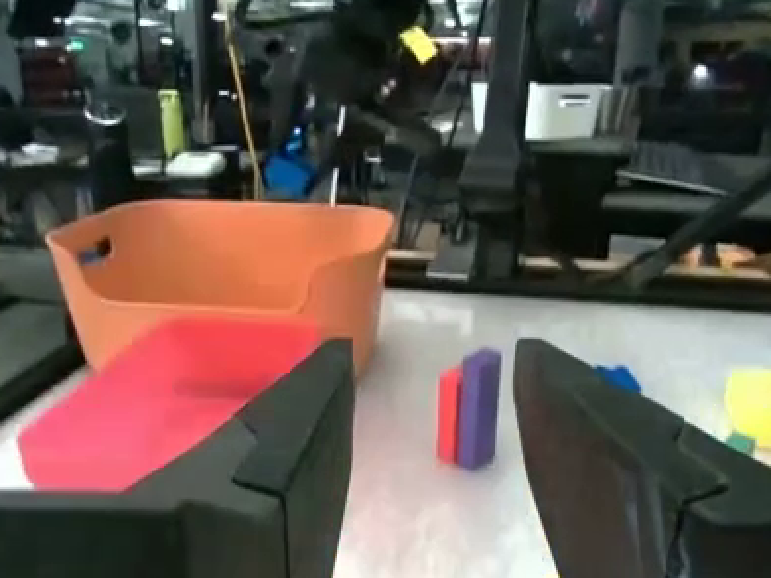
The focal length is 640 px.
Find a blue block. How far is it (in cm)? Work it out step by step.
Position in the image: (482, 365)
Endpoints: (474, 468), (482, 350)
Size in the image = √((482 - 474)² + (468 - 350)²) = 118 px
Real size ≈ 7.9 cm
Distance = focal length · real size / size in the image = 640 · 7.9 / 118 = 42.8 cm
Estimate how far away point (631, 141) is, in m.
1.071
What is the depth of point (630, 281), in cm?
70.1
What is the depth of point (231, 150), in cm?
222.0
